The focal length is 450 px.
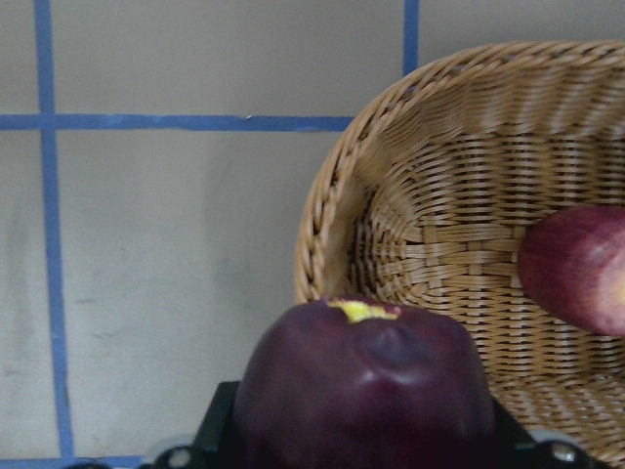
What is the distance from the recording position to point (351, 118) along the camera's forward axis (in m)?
0.299

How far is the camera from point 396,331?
0.147 m

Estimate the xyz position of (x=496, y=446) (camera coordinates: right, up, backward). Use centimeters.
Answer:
(4.2, -4.9, -10.5)

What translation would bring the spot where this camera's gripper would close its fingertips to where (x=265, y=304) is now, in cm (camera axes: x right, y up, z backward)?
(-4.6, 1.0, -15.1)

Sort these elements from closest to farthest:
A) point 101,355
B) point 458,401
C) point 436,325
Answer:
point 458,401
point 436,325
point 101,355

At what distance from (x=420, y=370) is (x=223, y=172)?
206 mm

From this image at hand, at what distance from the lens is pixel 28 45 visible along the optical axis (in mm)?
282

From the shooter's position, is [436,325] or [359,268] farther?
[359,268]

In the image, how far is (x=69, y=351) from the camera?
30.8 centimetres

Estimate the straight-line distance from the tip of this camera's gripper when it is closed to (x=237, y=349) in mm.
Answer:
169

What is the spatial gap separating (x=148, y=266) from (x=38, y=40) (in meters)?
0.157

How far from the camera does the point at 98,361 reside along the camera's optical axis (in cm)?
31.0

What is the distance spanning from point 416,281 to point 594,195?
0.135 meters

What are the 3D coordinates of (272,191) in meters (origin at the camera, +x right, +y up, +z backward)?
(-0.028, 0.029, -0.302)

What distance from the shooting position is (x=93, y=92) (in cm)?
28.7

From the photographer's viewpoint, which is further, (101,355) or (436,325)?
(101,355)

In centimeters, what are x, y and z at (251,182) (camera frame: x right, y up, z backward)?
(-4.2, 3.5, -30.0)

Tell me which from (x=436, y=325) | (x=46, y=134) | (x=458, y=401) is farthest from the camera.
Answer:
(x=46, y=134)

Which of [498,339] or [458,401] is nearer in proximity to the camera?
[458,401]

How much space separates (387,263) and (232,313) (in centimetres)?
11.0

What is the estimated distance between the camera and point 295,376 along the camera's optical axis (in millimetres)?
135

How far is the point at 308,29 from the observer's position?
0.290 meters

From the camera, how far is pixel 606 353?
0.316 m

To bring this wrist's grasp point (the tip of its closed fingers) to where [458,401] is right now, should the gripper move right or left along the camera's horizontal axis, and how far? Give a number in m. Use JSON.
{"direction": "right", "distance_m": 0.030}

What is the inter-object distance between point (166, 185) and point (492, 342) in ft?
0.796

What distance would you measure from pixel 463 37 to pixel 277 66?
4.83 inches

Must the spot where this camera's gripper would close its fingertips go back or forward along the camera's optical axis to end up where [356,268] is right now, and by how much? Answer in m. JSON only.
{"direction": "forward", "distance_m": 0.141}
